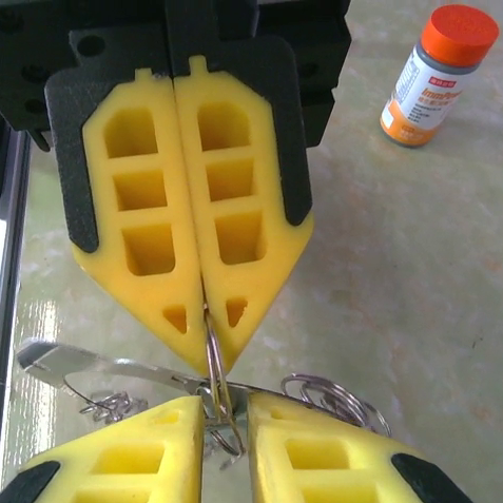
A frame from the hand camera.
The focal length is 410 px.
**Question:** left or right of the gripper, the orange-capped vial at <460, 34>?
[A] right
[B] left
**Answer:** [A] right

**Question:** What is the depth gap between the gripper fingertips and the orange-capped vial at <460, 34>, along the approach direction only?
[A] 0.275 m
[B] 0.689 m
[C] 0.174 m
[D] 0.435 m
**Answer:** [A] 0.275 m

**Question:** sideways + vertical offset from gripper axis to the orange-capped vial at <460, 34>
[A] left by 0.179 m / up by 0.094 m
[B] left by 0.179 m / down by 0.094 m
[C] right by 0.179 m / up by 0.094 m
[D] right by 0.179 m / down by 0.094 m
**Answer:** [C] right by 0.179 m / up by 0.094 m

